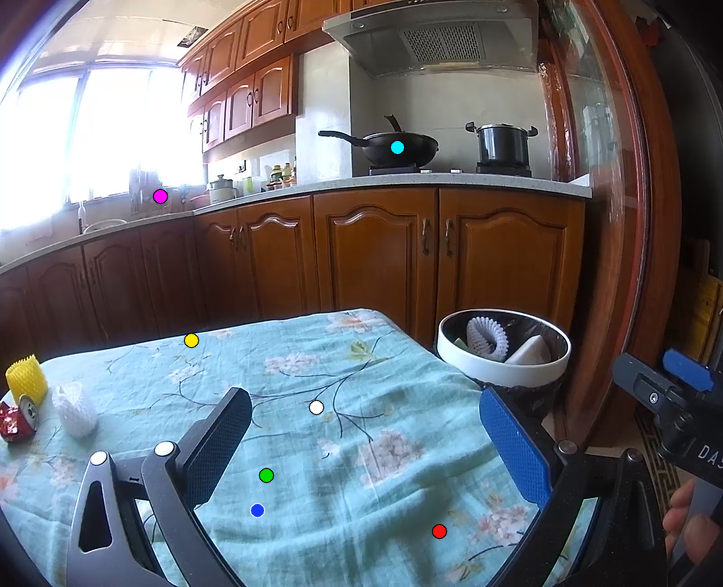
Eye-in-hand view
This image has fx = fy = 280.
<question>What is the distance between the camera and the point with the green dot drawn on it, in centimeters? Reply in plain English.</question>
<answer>Along the camera's viewing axis, the point with the green dot drawn on it is 18.8 centimetres out.</answer>
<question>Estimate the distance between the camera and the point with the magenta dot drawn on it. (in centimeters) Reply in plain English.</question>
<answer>Relative to the camera, the point with the magenta dot drawn on it sits at a depth of 140.0 centimetres.</answer>
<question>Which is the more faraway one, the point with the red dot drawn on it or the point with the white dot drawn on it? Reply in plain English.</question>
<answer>Measured from the camera, the farther of the point with the red dot drawn on it and the point with the white dot drawn on it is the point with the white dot drawn on it.</answer>
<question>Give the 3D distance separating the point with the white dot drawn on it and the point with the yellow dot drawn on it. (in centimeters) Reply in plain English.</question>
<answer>The real-world distance between the point with the white dot drawn on it and the point with the yellow dot drawn on it is approximately 30.2 centimetres.</answer>
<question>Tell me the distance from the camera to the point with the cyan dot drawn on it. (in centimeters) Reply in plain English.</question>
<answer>The camera sees the point with the cyan dot drawn on it at a depth of 94.0 centimetres.</answer>
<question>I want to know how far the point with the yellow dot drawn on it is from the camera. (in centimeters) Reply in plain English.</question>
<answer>The camera sees the point with the yellow dot drawn on it at a depth of 42.8 centimetres.</answer>
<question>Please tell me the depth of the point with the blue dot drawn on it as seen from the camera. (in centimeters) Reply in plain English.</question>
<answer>Relative to the camera, the point with the blue dot drawn on it sits at a depth of 15.4 centimetres.</answer>
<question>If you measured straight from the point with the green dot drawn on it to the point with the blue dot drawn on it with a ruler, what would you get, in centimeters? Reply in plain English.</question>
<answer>The distance of the point with the green dot drawn on it from the point with the blue dot drawn on it is about 3.6 centimetres.</answer>
